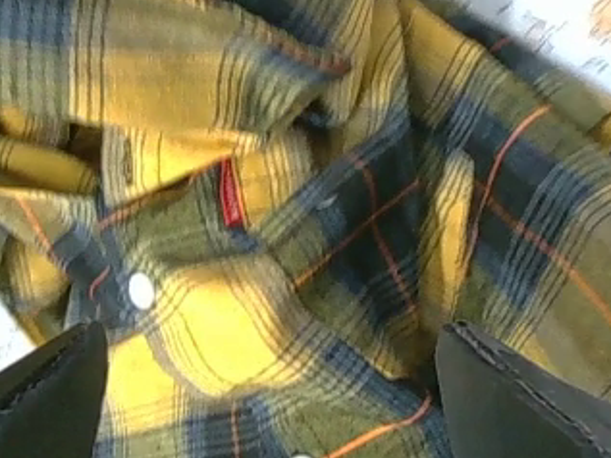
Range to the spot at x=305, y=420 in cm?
26.9 centimeters.
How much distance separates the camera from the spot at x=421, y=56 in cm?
29.8 centimeters.
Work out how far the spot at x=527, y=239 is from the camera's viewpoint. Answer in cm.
25.0 centimeters.
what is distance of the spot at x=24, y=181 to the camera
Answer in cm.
31.5 centimeters.
